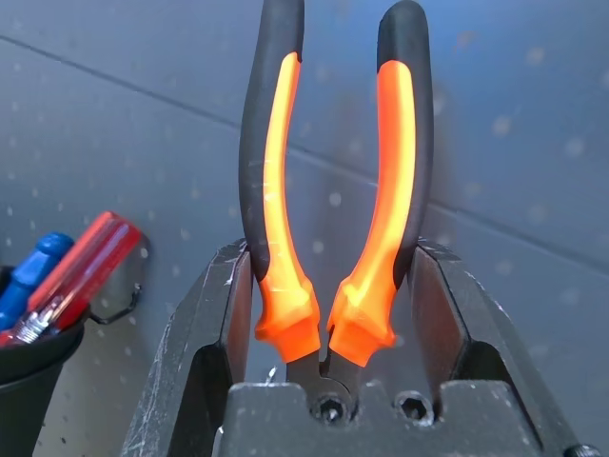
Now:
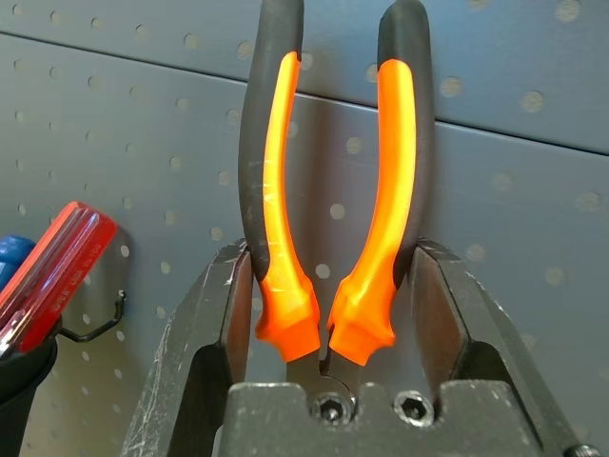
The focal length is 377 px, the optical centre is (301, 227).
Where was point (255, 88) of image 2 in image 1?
moved
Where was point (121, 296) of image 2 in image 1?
[137, 289]
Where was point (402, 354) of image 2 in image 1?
hidden
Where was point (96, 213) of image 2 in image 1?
[125, 224]
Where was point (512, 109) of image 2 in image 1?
[453, 186]
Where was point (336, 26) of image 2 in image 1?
[329, 102]
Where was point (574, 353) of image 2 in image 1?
hidden
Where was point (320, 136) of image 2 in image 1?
[309, 184]
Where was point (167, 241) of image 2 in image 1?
[180, 249]
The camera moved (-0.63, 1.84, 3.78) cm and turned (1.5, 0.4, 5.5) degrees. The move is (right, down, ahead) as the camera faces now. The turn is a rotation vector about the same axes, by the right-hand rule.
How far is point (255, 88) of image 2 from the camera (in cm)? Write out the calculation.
Match in image 1: it moved, so can't triangulate
Estimated depth ≈ 11.6 cm
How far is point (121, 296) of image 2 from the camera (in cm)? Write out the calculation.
Match in image 1: (137, 289)
Lens distortion: small
With the camera's turn undone = (137, 289) rotated by (-1.5, -0.4, -5.5) degrees = (140, 315)
Parallax in x = 140 − 121 = 19 px
Pixels from centre = 140 − 301 = -161 px
Depth = (focal length × move right − pixels from centre × move ahead) / parallax = (377 × (-0.63) − (-161) × 3.78) / 19 = (-237.51 − (-608.58)) / 19 = 371.07 / 19 = 19.5 cm
